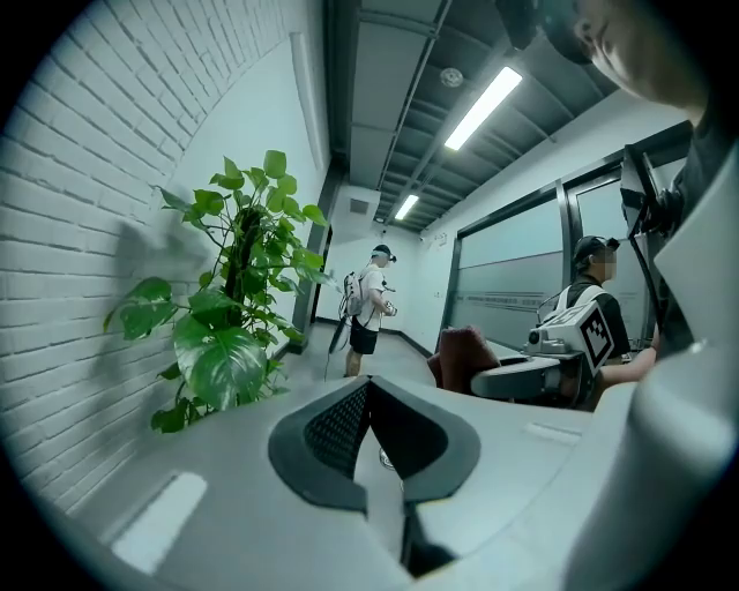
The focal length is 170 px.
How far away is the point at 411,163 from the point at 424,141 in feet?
1.69

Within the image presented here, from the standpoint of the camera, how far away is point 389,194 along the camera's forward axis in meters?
3.54

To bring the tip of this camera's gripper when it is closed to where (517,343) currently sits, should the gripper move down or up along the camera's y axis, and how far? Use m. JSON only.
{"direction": "down", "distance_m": 0.542}

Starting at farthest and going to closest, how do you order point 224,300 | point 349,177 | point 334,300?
point 334,300
point 349,177
point 224,300

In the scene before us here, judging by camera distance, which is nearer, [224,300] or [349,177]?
[224,300]

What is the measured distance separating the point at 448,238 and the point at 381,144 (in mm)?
2291

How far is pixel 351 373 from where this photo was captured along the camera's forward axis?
1911mm

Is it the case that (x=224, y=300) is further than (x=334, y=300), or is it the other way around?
(x=334, y=300)

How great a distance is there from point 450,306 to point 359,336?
2.06 metres

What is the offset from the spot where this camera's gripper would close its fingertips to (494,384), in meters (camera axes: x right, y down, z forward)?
(0.111, 0.035, 0.022)

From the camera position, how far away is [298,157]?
4.623ft

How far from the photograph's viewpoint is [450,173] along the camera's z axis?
243.0 cm

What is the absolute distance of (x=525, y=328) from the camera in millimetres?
1540

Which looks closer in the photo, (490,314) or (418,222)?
(490,314)

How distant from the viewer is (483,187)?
96.28 inches

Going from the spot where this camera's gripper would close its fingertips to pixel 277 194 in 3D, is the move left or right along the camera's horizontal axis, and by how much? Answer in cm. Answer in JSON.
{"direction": "left", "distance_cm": 41.4}

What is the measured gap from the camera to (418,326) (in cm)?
398.6

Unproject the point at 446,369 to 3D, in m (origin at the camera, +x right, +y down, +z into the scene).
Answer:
(0.078, 0.080, 0.160)

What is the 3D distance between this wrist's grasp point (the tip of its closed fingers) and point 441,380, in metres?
0.11

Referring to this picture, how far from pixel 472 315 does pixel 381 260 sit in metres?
1.71

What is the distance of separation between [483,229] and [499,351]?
6.303 feet

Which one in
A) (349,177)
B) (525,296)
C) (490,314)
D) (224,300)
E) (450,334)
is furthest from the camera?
(349,177)

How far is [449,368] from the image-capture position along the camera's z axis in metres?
0.16

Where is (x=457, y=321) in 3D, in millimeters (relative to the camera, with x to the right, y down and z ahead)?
(1513, 514, 2773)

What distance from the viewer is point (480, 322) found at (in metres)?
2.26

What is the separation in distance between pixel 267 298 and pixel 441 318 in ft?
10.07

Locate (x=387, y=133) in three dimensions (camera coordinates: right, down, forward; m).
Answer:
(0.213, -1.884, 1.639)
